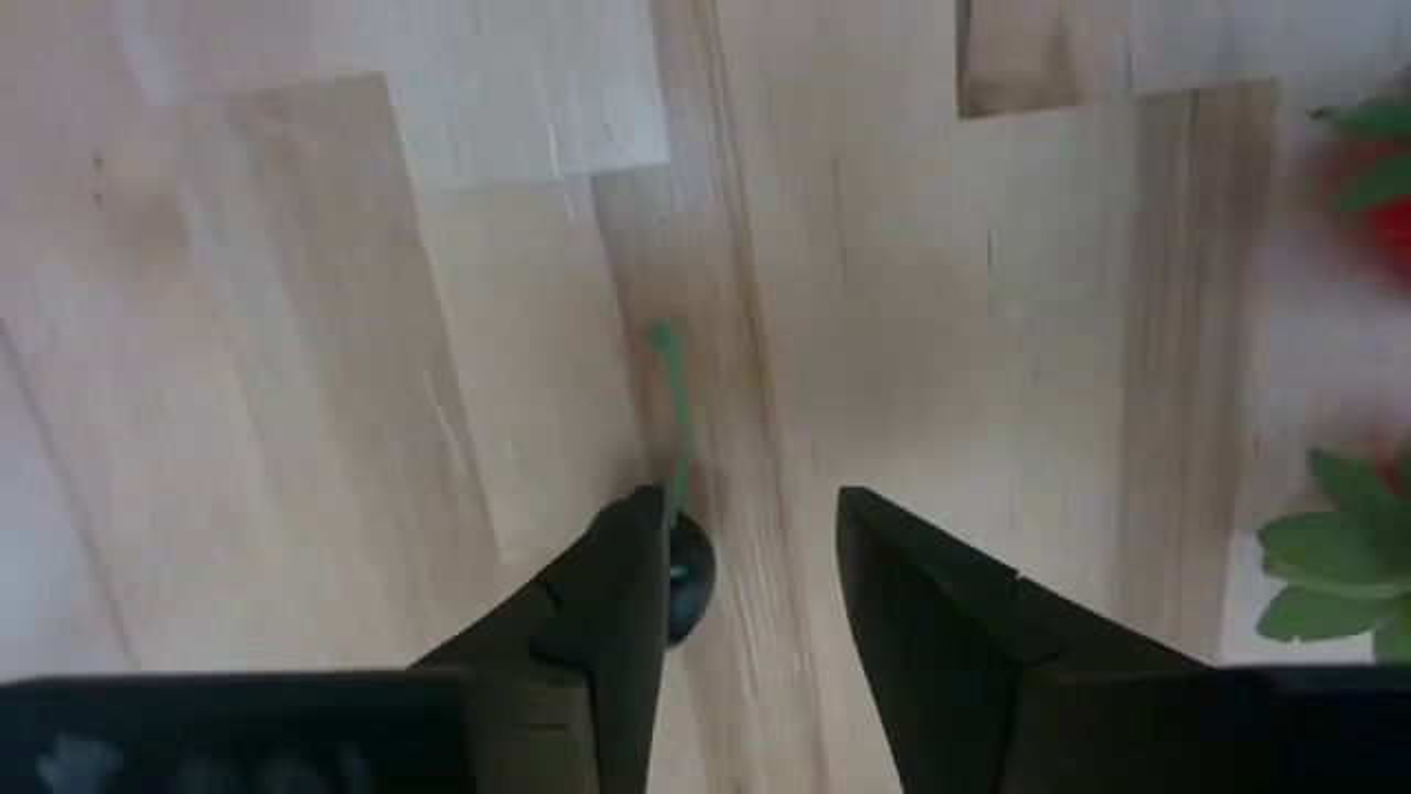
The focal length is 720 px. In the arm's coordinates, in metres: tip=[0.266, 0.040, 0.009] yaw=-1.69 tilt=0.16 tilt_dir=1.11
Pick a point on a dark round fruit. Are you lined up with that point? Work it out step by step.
Dark round fruit: pixel (688, 578)
Where the gripper would land: (780, 464)
Error right in the image ≈ -0.015 m
Error up in the image ≈ -0.018 m
Image right, in the arm's axes = (cos(yaw), sin(yaw)) = (cos(-1.69), sin(-1.69)) = (-0.119, -0.993)
Image up, in the arm's axes = (-sin(yaw), cos(yaw)) = (0.993, -0.119)
Move = error right × image right + error up × image up = -0.015 × (-0.119, -0.993) + (-0.018) × (0.993, -0.119) = (-0.016, 0.017) m
Target = tip + move = (0.266, 0.040) + (-0.016, 0.017) = (0.250, 0.057) m
Distance to move = √((-0.016)² + 0.017²) = 0.023 m
Lined up (within 0.02 m)? 0.023 ≥ 0.02, so no
